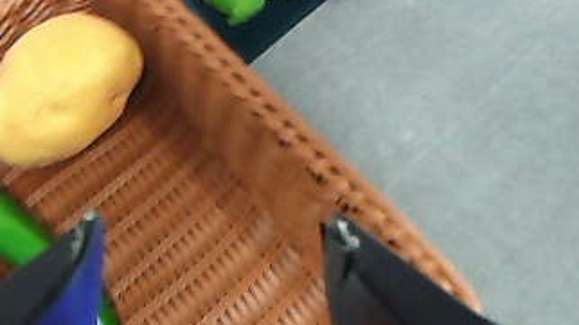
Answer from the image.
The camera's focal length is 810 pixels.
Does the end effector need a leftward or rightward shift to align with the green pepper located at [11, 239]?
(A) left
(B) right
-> (A)
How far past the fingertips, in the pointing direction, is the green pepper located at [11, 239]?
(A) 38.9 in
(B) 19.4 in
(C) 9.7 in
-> (C)
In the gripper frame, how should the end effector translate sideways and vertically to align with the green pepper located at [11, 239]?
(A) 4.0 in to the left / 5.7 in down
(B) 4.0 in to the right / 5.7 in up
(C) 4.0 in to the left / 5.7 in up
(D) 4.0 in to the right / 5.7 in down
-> (A)
